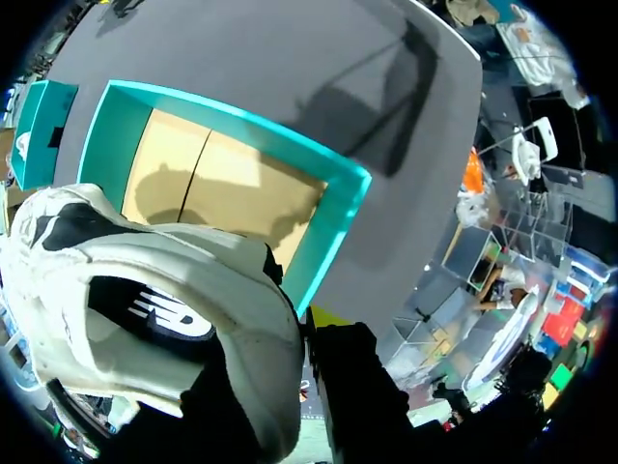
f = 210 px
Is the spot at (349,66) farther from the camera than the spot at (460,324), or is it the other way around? The spot at (460,324), it's more distant.
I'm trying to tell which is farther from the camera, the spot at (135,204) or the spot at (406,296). The spot at (406,296) is more distant.
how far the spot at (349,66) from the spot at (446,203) Roughly 13.5 inches.
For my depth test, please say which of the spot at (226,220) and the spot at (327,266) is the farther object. The spot at (226,220) is deeper.
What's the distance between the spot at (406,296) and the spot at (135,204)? approx 23.6 inches
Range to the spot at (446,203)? 14.3 inches.
